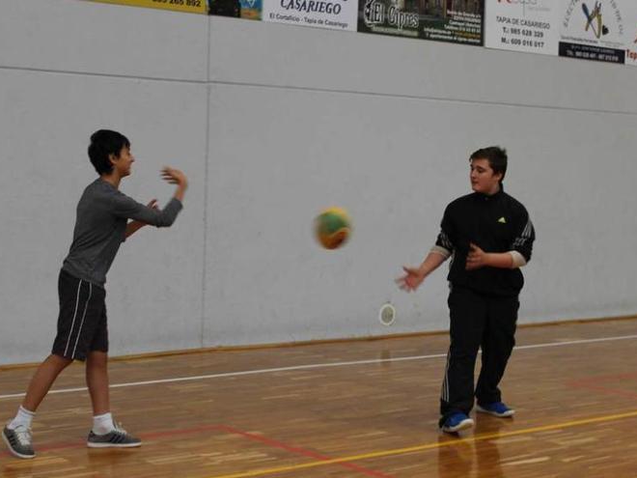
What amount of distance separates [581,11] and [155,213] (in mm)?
7946

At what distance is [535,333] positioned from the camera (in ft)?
38.6

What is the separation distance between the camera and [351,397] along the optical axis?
8082 millimetres

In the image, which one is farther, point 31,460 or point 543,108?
point 543,108

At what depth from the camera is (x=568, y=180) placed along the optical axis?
1269 cm

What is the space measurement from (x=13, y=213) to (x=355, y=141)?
137 inches

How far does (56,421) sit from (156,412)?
67cm

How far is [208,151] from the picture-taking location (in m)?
10.0

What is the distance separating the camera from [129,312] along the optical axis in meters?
9.68

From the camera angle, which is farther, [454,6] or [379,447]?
[454,6]

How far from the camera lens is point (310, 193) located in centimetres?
1072

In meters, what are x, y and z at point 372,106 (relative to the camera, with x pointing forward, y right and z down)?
(11.07, 0.53, -1.31)

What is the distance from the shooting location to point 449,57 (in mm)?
11553

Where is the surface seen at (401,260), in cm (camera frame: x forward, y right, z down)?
(1143, 85, 22)

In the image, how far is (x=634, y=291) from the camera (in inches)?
530

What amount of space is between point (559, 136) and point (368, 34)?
286cm

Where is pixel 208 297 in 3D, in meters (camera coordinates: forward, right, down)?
(10.14, -0.99, 0.53)

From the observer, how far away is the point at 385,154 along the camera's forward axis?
36.8ft

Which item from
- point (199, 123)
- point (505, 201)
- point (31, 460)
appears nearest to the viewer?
point (31, 460)

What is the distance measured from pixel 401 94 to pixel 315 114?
108cm

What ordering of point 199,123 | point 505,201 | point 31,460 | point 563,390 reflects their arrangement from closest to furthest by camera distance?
point 31,460 < point 505,201 < point 563,390 < point 199,123

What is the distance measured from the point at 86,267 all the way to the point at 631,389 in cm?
447

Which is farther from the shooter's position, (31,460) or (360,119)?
(360,119)
